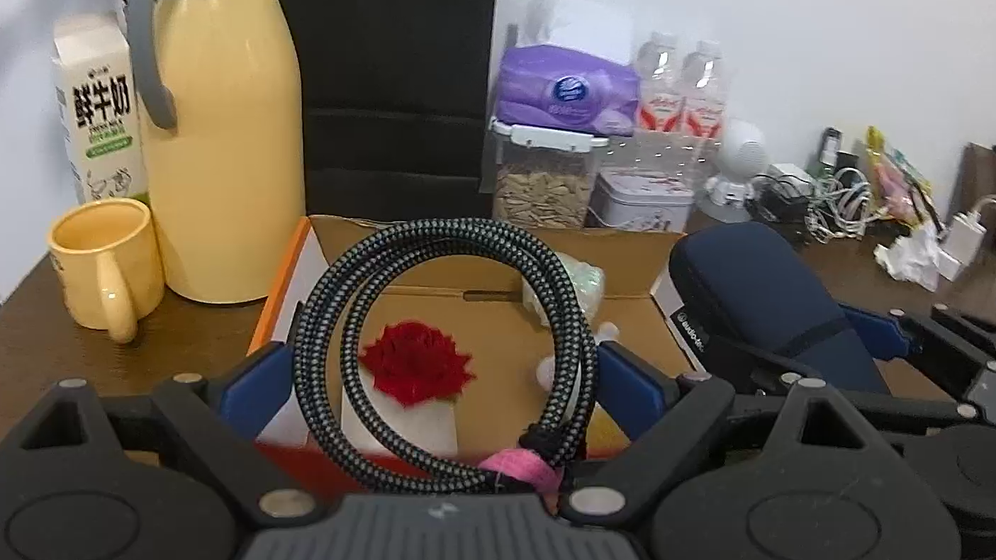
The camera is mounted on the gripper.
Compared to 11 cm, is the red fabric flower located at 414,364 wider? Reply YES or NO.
NO.

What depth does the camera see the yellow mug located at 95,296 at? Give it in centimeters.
Approx. 34.7 cm.

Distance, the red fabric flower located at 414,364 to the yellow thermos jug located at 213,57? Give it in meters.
Approx. 0.251 m.

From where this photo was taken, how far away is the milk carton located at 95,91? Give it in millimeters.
Approx. 411 mm.

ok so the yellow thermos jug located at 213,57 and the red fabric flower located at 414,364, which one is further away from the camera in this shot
The yellow thermos jug.

